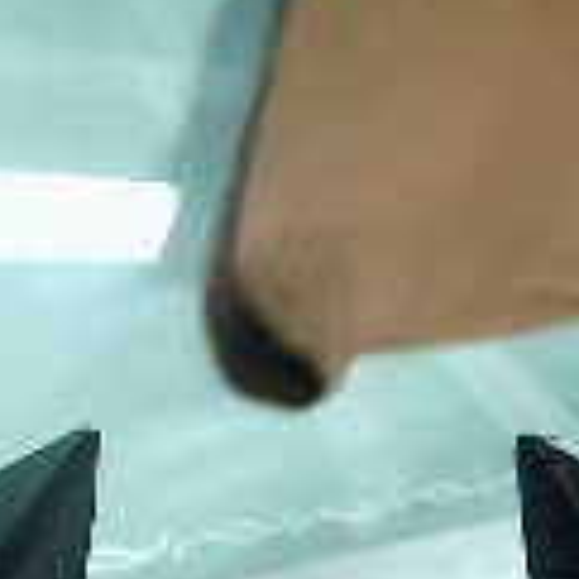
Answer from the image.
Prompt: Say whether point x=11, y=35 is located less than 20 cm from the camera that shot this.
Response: yes

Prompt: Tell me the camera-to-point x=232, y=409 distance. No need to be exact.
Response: 24 cm

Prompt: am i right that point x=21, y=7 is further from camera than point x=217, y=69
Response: no

